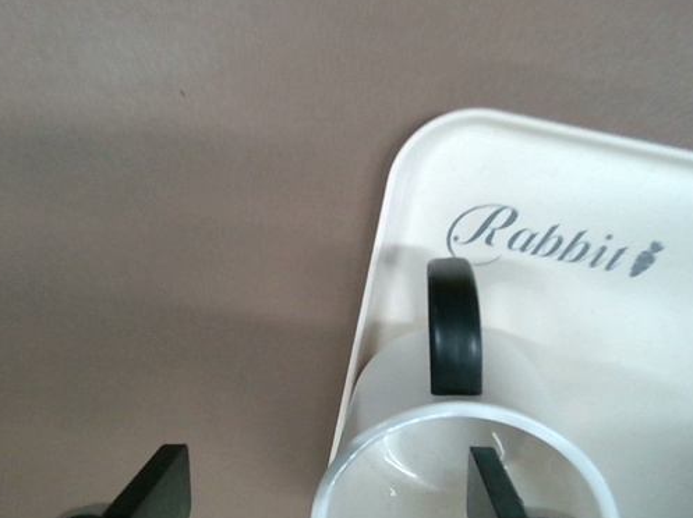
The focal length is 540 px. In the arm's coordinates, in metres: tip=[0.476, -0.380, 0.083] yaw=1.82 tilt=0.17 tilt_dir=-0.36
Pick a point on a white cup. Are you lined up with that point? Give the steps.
White cup: at (392, 404)
Spot straight below the gripper: (327, 479)
Gap right in the picture ≈ 0.019 m
Gap up in the picture ≈ 0.020 m
Picture right, in the arm's axes = (cos(yaw), sin(yaw)) = (cos(1.82), sin(1.82)) = (-0.247, 0.969)
Picture up, in the arm's axes = (-sin(yaw), cos(yaw)) = (-0.969, -0.247)
Move = gap right × picture right + gap up × picture up = 0.019 × (-0.247, 0.969) + 0.020 × (-0.969, -0.247) = (-0.024, 0.013) m
New position = tip + move = (0.476, -0.380) + (-0.024, 0.013) = (0.452, -0.367) m
Distance to move = √((-0.024)² + 0.013²) = 0.027 m
Lined up (within 0.02 m)? 0.027 ≥ 0.02, so no
